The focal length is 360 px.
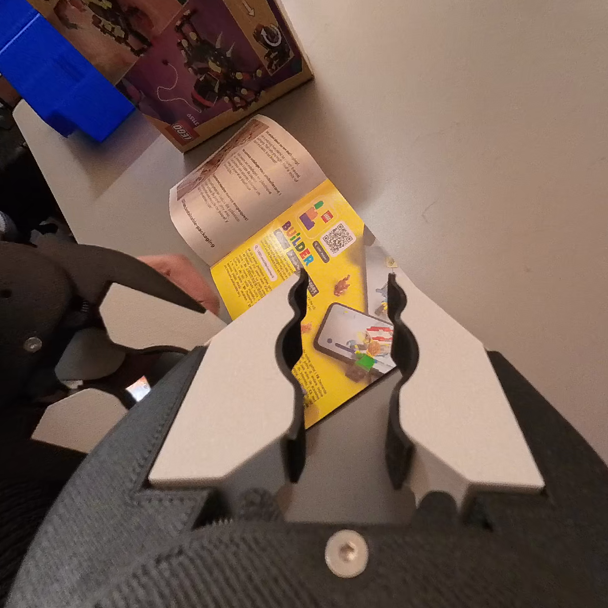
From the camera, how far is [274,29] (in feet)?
0.895

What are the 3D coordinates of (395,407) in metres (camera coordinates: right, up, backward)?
(0.020, -0.022, -0.075)

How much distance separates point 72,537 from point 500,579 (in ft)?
0.207

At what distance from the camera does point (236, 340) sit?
3.86 inches

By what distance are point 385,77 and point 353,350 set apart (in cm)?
21.2

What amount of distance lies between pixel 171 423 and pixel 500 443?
2.58 inches

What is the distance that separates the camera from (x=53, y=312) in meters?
0.161

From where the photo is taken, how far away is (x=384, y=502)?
15.6cm

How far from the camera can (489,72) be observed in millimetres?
220

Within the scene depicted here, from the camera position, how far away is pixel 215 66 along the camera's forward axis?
291 mm

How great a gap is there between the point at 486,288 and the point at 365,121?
15.9cm

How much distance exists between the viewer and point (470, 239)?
18.4 centimetres

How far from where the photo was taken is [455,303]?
0.571ft

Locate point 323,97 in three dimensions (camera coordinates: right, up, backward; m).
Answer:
(0.018, 0.167, -0.291)

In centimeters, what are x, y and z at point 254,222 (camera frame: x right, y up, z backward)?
(-3.2, 5.6, -25.3)

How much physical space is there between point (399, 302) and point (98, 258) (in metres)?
0.134

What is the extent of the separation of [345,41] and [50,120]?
1.012 feet

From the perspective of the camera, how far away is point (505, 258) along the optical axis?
170mm
